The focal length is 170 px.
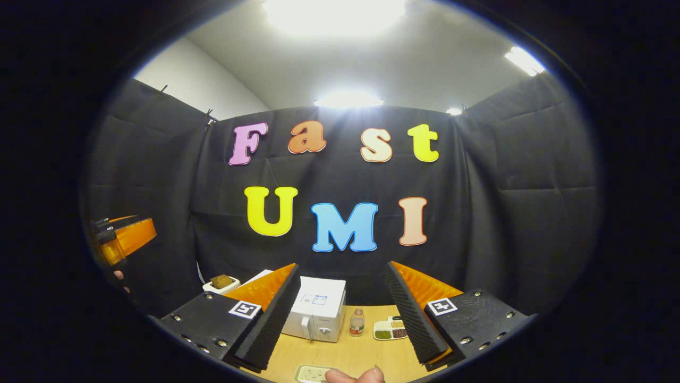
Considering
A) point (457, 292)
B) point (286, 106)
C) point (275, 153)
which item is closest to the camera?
point (457, 292)

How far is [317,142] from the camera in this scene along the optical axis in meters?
0.927

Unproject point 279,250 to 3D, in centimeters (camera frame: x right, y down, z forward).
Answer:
(-33.4, 33.7, 83.9)

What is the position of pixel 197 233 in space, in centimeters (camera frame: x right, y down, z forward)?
(-100.1, 29.9, 84.4)

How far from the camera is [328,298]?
515 millimetres

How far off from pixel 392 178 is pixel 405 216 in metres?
0.231

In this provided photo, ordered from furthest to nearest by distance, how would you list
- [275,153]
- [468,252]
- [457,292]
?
[275,153]
[468,252]
[457,292]

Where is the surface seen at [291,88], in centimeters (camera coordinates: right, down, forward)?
(-79.2, -196.4, 213.1)

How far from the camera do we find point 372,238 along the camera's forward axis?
2.652 ft

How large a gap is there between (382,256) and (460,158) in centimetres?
79.9

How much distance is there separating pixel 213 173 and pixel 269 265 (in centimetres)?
77.4

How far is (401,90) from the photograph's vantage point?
6.793ft

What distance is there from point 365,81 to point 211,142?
2.260 m

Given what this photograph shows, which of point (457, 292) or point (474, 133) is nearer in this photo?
point (457, 292)

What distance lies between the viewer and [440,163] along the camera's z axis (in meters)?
0.846

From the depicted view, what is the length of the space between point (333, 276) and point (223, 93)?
2807mm

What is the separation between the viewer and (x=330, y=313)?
0.422 m

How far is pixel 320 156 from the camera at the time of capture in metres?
0.913

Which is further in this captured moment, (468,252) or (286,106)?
(286,106)

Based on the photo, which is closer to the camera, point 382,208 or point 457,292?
point 457,292

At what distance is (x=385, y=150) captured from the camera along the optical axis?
890 millimetres

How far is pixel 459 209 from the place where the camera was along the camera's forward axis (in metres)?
0.766

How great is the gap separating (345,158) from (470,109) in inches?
35.62
